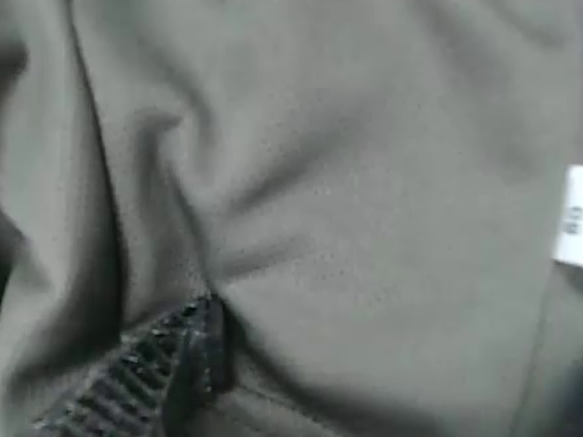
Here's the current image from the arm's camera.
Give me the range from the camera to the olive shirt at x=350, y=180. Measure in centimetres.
About 12.9 cm from the camera.
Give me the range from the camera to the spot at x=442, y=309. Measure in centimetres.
About 12.5 cm from the camera.
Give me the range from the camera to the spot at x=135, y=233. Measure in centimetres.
About 13.3 cm from the camera.
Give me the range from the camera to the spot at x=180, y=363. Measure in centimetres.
About 10.8 cm from the camera.
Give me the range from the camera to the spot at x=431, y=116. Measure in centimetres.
About 12.8 cm from the camera.
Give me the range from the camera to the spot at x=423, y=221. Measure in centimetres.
About 12.7 cm from the camera.
